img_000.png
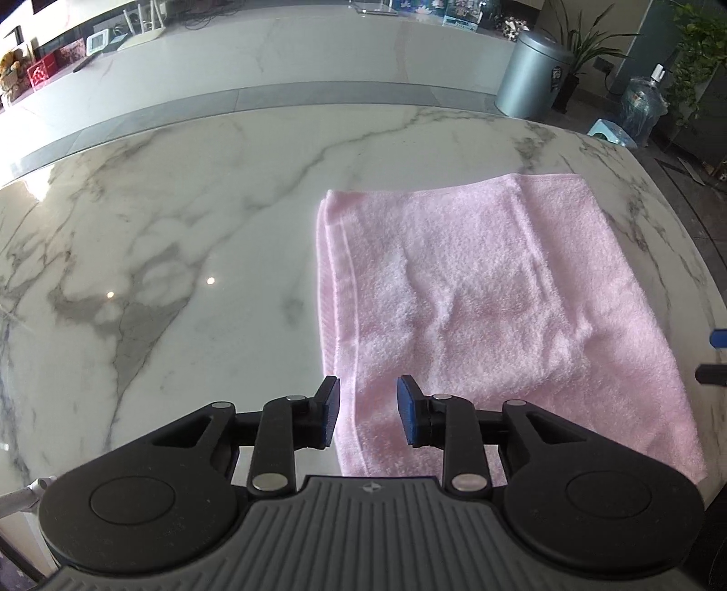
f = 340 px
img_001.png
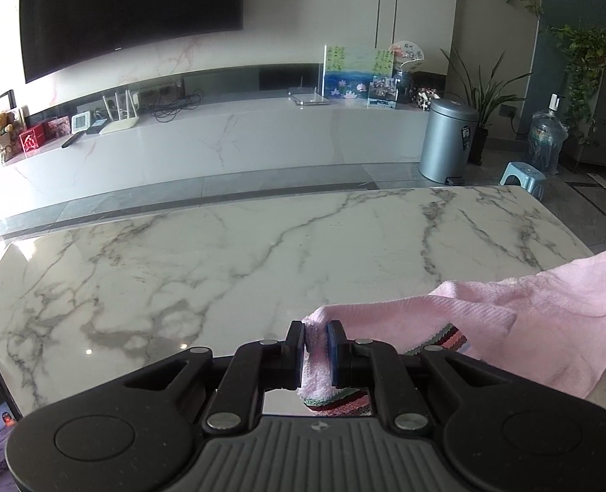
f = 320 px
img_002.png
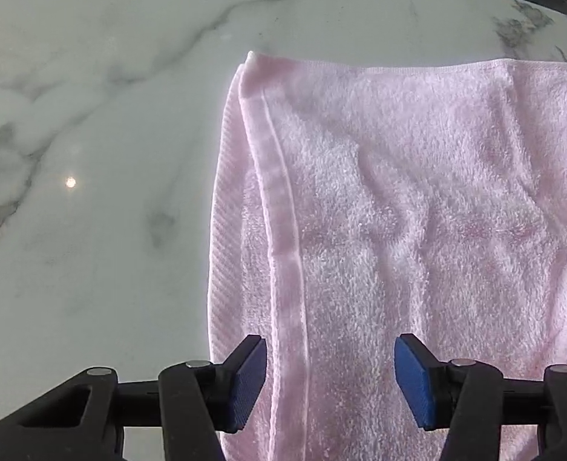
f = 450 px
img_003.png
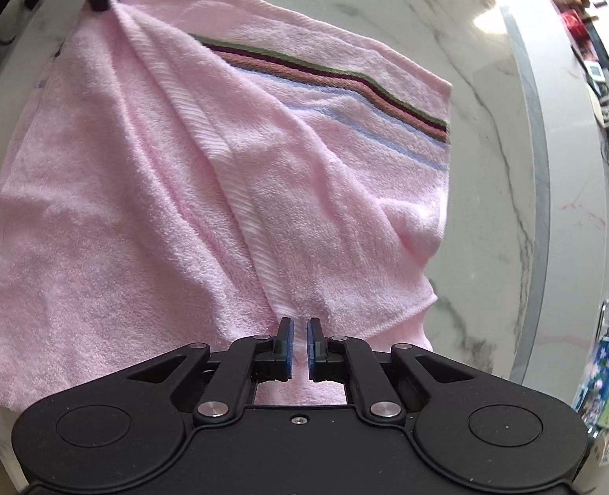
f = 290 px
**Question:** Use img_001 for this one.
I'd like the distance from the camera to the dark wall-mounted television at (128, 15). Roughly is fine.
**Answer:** 93 centimeters

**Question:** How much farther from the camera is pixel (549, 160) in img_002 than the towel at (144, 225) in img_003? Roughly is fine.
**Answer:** 10 centimeters

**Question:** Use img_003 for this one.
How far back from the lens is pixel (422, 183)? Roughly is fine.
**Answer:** 20 centimeters

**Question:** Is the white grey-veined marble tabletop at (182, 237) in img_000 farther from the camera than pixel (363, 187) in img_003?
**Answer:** Yes

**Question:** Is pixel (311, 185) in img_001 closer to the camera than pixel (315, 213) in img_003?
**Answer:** No

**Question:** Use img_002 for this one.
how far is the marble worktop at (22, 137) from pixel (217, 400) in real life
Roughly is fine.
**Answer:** 19 centimeters

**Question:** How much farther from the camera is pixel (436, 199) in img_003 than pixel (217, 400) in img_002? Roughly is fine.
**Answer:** 10 centimeters

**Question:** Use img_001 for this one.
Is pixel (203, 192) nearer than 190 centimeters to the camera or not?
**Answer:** Yes

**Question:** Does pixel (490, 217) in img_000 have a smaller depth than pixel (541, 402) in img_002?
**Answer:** No

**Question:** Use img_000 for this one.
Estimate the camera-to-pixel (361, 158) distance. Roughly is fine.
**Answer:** 30 centimeters

